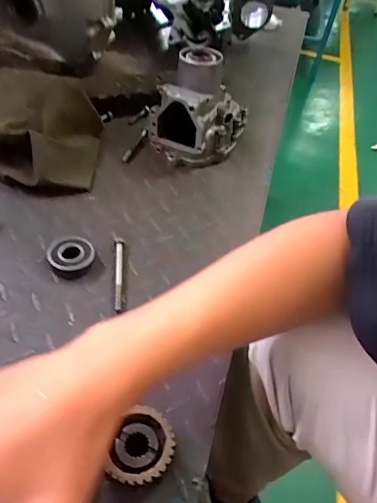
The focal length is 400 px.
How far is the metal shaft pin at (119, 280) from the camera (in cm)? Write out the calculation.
Endpoints: (119, 239), (118, 313)
Physical size: about 8.3 cm
Apparent size = sqrt((119 - 118)^2 + (313 - 239)^2) = 74 px
Depth = focal length * physical size / apparent size = 400 * 8.3 / 74 = 44.9 cm
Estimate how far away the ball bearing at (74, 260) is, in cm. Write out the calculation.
Endpoints: (45, 256), (96, 256)
Physical size: about 5.8 cm
Apparent size = 96 - 45 = 51 px
Depth = focal length * physical size / apparent size = 400 * 5.8 / 51 = 45.5 cm
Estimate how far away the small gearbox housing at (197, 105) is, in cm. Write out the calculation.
Endpoints: (199, 46), (198, 166)
Physical size: about 19.0 cm
Apparent size = sqrt((199 - 198)^2 + (166 - 46)^2) = 120 px
Depth = focal length * physical size / apparent size = 400 * 19.0 / 120 = 63.3 cm
